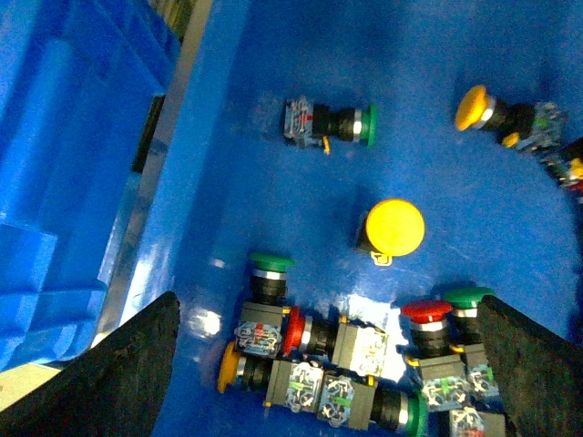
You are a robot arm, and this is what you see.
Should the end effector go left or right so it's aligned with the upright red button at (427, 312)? Right
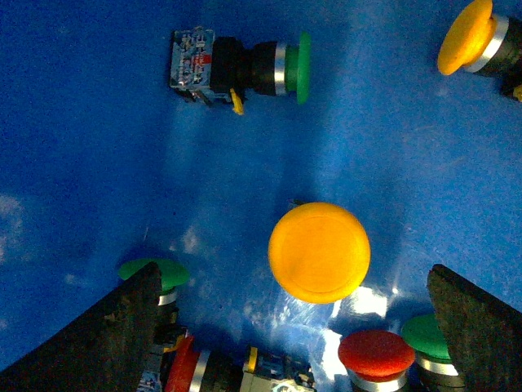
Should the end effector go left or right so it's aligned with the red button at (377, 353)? Right
